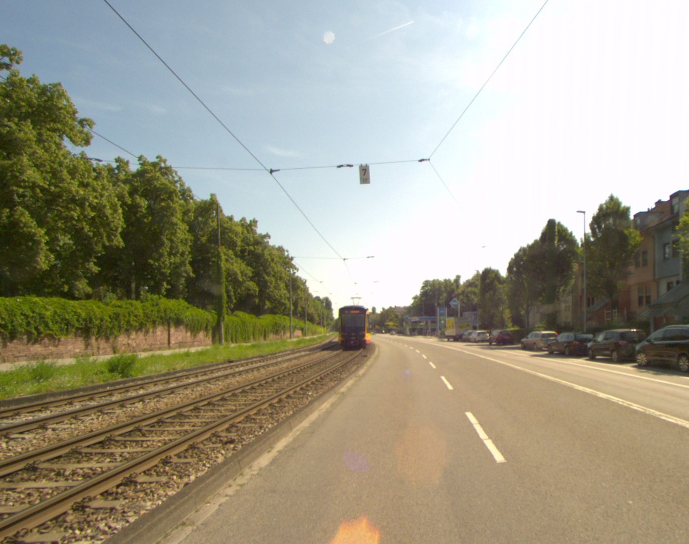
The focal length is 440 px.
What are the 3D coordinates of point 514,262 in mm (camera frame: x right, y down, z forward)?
(18993, -1143, 46445)

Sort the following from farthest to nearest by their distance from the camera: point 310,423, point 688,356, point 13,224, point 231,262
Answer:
1. point 231,262
2. point 13,224
3. point 688,356
4. point 310,423

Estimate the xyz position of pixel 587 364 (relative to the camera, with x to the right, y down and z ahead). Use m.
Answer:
(11.41, 4.23, 18.44)

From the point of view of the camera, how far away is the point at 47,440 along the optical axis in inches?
303

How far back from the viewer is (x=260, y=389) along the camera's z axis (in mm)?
13087

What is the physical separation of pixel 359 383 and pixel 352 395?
2597mm

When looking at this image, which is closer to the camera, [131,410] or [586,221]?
[131,410]

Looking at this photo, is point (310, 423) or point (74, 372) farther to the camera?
point (74, 372)

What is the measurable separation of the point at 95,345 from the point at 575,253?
36575 millimetres

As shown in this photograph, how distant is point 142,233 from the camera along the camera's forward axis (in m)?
37.3

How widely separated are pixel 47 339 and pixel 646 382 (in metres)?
24.8

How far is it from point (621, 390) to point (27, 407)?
13.7 metres

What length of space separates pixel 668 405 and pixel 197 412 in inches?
386

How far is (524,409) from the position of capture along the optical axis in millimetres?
7975

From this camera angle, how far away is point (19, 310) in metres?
21.5

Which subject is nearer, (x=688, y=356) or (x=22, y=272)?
(x=688, y=356)

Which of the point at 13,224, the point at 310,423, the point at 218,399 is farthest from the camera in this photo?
the point at 13,224

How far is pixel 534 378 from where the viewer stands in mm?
12282

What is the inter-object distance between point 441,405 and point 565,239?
35189mm

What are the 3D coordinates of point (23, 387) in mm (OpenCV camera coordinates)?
(-7640, 2952, 12380)

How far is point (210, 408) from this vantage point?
1035 centimetres

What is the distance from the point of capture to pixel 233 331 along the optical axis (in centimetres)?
4466

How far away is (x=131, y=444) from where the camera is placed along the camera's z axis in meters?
7.32
